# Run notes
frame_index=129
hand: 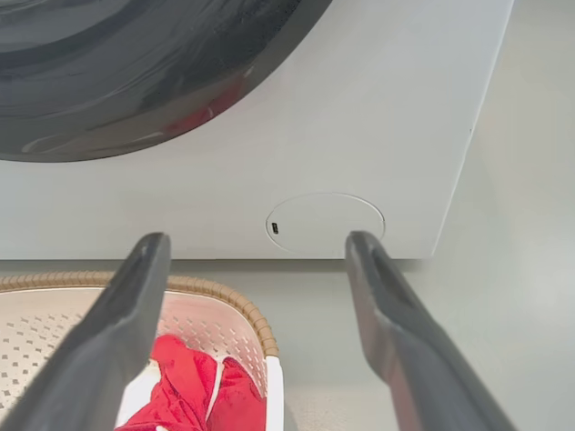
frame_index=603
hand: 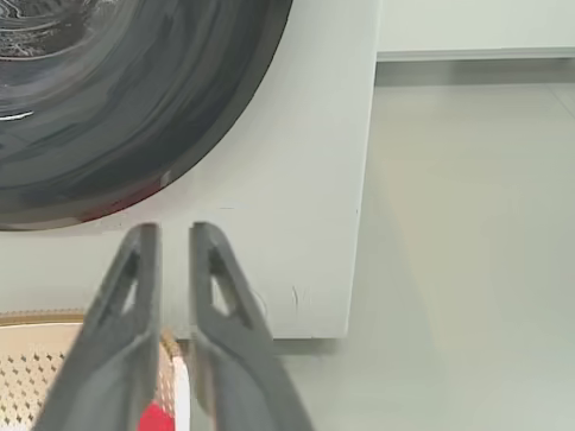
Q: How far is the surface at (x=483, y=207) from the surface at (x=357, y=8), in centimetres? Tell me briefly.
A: About 50.9 centimetres apart.
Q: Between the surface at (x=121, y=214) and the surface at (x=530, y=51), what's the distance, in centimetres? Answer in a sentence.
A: The distance is about 86.0 centimetres.
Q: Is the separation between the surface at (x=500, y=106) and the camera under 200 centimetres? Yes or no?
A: Yes.
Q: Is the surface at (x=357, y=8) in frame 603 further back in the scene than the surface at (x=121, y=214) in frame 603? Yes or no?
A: No.
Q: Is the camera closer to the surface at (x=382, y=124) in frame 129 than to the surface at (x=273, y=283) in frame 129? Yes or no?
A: Yes.
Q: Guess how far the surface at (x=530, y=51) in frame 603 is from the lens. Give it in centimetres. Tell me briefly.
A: Close to 109.1 centimetres.
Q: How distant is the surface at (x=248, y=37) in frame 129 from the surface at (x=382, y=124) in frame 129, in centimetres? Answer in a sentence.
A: The distance is about 12.4 centimetres.
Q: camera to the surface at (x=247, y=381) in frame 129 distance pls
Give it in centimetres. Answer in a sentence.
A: It's roughly 32.8 centimetres from the lens.
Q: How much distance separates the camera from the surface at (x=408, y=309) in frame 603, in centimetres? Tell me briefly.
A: Around 70.3 centimetres.
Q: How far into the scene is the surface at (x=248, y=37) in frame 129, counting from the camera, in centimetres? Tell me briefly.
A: Somewhere near 25.4 centimetres.
